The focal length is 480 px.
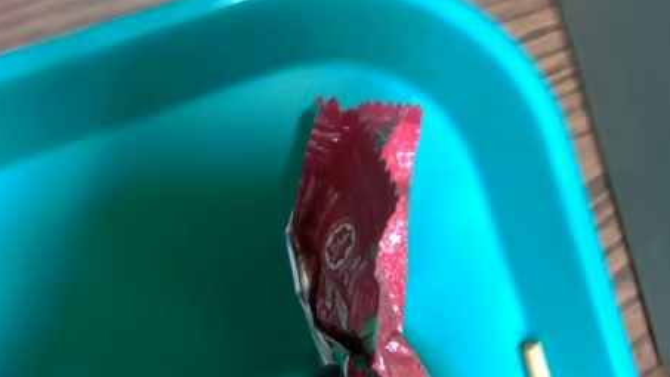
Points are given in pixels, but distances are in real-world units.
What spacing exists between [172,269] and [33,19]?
0.180 ft

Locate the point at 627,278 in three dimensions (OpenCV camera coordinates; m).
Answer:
(0.076, 0.023, 0.120)

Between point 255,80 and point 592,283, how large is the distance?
83 millimetres

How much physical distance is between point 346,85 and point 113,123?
47 millimetres

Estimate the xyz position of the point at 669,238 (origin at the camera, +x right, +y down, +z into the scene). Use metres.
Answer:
(0.079, 0.012, 0.110)

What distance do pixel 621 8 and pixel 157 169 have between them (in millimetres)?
101

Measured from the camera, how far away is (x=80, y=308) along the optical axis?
97 millimetres

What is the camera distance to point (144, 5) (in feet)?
0.322

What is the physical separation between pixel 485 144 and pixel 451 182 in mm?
11

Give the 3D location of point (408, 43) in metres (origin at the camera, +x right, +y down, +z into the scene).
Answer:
(0.015, -0.029, 0.098)

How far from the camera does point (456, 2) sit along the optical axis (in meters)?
0.092

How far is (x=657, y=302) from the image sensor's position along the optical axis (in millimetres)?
119

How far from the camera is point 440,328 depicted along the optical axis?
0.112m

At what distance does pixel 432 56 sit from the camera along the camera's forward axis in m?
0.100

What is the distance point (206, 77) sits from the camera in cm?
9.6

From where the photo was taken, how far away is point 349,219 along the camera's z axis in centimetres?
8.9

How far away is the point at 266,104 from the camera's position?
102 mm

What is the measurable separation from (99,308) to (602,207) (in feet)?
0.389
